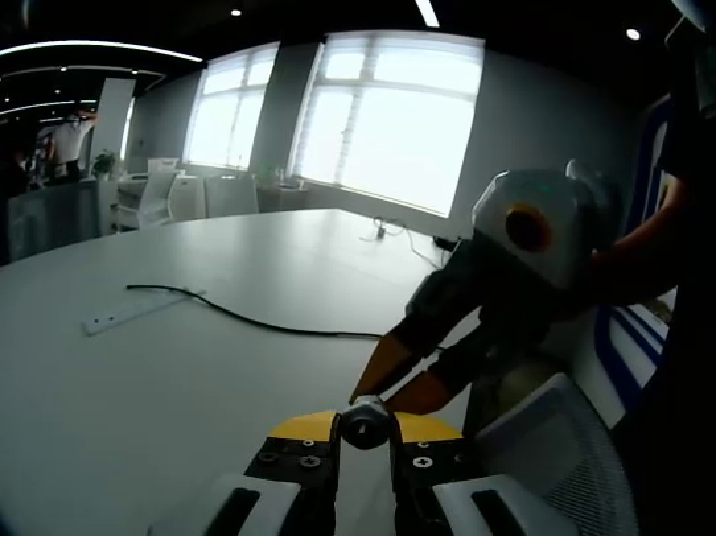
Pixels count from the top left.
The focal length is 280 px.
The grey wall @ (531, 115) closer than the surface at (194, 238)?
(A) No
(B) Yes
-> A
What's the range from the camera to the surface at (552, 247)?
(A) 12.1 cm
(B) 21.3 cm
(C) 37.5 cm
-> A
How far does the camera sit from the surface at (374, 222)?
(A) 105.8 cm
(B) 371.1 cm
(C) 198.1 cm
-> C
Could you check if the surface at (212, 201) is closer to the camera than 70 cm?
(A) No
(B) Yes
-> A
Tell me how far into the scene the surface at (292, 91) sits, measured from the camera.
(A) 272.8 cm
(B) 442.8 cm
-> A
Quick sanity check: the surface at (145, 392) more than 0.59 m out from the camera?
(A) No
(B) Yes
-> A
